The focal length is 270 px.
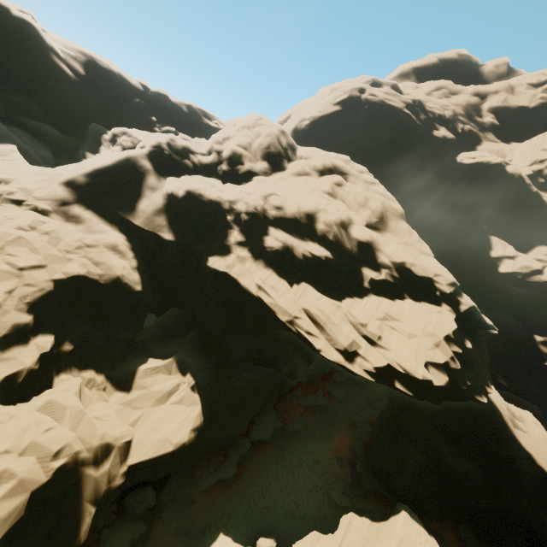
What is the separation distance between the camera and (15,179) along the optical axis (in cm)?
2120

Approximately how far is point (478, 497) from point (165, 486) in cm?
2305

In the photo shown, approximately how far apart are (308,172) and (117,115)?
117 feet

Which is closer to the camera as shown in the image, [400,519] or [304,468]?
[400,519]

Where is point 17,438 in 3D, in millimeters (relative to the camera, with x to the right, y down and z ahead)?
(-11056, 7143, 11812)

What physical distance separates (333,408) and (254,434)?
14127mm

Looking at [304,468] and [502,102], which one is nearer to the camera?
[304,468]

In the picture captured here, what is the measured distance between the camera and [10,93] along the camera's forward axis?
32094mm

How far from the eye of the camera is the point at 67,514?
12.1m

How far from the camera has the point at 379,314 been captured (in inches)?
725

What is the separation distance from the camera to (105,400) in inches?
661

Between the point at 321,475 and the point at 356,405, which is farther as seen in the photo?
the point at 356,405

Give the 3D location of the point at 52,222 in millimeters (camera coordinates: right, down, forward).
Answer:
(-16472, -3791, 20391)

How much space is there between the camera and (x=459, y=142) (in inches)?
2510

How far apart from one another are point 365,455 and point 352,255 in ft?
64.1

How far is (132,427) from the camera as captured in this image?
54.3ft

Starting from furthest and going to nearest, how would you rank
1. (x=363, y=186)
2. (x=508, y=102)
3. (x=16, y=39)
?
(x=508, y=102) → (x=16, y=39) → (x=363, y=186)

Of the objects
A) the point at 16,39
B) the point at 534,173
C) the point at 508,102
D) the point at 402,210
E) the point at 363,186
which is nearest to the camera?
the point at 402,210

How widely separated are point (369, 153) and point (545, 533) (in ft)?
210

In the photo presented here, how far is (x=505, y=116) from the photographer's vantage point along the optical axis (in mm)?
67000

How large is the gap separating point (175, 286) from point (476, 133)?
79.1 meters

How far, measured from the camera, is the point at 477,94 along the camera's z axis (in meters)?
70.8

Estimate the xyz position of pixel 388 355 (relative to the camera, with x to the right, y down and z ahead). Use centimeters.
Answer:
(681, 489, 1620)
